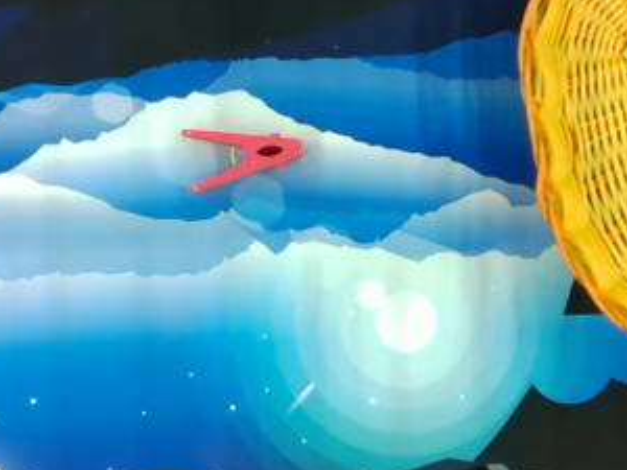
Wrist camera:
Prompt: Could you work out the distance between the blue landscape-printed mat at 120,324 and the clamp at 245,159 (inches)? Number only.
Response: 3.9

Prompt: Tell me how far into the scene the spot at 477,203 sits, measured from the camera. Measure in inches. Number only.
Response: 17.7

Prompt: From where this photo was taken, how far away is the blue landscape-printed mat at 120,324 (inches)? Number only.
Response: 17.6

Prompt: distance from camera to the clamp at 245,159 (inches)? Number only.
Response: 17.4

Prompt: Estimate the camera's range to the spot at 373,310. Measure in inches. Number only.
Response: 17.7

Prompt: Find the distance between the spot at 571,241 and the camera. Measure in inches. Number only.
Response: 16.4

